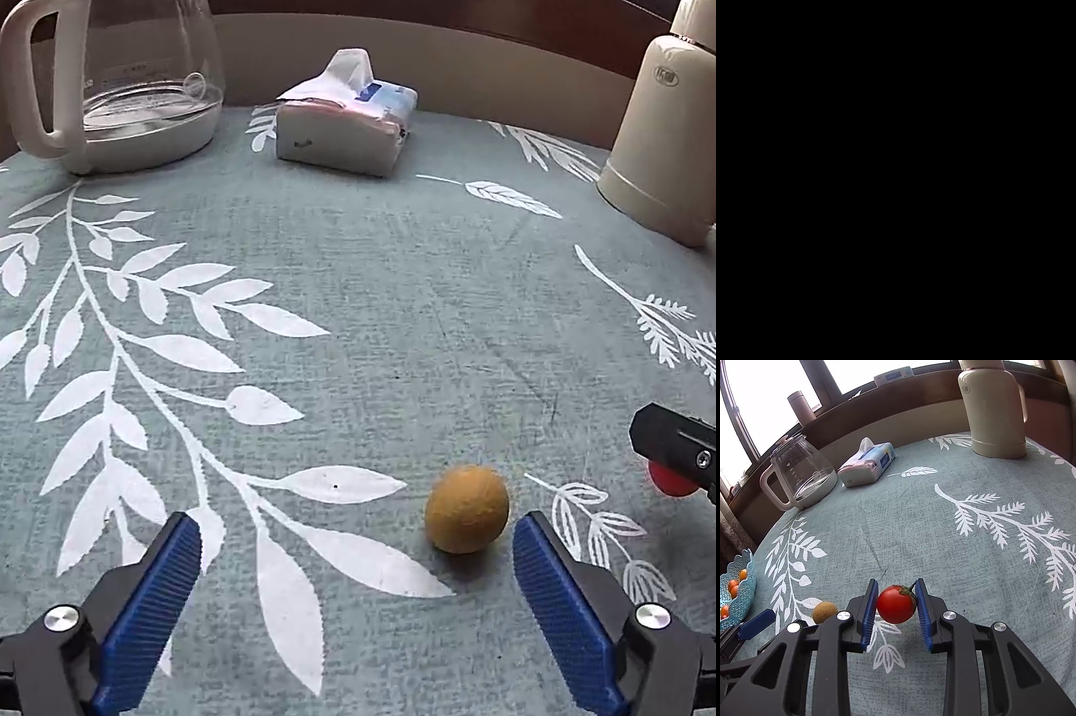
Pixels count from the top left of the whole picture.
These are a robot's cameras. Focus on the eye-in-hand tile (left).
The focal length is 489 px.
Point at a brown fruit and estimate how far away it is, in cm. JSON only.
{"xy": [468, 509], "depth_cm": 14.2}
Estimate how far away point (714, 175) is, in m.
0.318
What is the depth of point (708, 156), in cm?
30.7
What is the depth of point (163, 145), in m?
0.327
